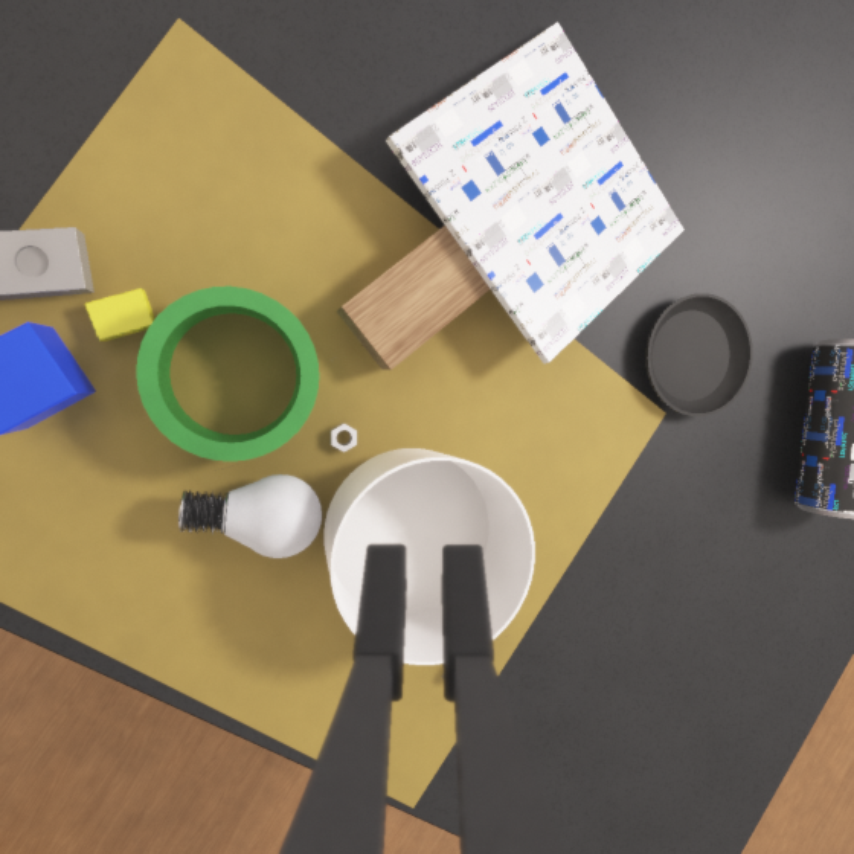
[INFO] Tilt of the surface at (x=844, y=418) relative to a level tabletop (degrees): 49°
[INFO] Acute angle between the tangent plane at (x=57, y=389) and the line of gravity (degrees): 89°
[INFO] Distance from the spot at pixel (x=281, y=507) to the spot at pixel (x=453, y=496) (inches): 5 in
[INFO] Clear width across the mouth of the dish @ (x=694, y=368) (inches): 3 in
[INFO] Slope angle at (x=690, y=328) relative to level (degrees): 0°
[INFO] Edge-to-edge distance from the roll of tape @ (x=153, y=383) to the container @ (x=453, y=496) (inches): 2 in
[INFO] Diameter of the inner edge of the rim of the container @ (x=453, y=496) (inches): 5 in
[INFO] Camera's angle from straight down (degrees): 16°
